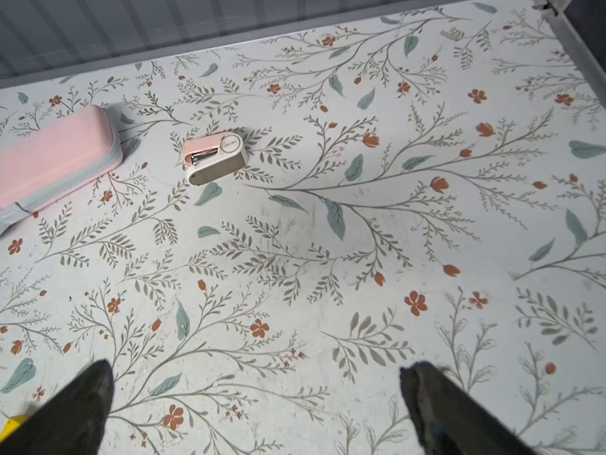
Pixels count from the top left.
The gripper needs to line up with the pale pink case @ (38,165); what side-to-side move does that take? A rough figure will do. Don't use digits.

left: twenty-three centimetres

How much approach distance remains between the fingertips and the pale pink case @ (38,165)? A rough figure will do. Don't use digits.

twenty-three centimetres

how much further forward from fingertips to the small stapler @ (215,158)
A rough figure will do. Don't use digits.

twenty-two centimetres

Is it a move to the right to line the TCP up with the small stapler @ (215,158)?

no

